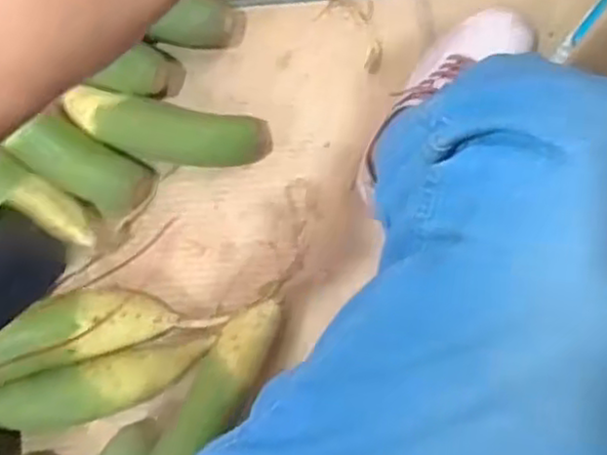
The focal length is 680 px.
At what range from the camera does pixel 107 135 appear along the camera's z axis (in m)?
0.712

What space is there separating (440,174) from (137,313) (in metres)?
0.500

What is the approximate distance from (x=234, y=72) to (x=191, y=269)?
208mm

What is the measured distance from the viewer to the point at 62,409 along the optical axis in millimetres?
721

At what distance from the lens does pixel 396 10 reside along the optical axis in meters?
0.687

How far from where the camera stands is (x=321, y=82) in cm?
70.8

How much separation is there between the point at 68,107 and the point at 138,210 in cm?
12.1

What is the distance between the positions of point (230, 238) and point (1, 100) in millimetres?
505

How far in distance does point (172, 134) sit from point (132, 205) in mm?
83

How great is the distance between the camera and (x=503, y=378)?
218mm

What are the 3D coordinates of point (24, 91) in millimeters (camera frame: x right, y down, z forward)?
(-81, -42, 216)

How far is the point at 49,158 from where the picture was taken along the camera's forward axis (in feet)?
2.345

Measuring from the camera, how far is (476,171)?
0.802 feet

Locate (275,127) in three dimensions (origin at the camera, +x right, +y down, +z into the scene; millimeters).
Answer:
(-27, -107, 718)

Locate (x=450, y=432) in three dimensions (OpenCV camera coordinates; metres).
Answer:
(0.050, 0.066, 0.232)

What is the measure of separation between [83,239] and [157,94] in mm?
160

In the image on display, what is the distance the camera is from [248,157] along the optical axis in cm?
71.9

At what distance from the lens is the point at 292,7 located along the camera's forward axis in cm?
71.2
